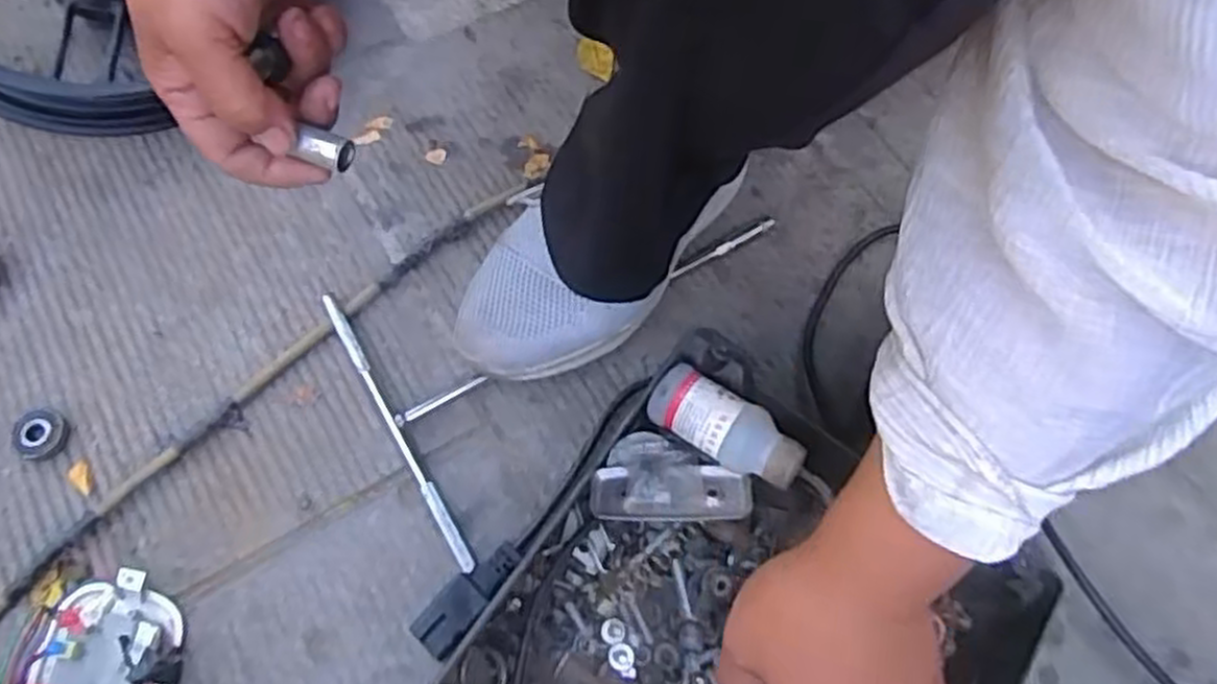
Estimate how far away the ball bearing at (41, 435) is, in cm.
47.4
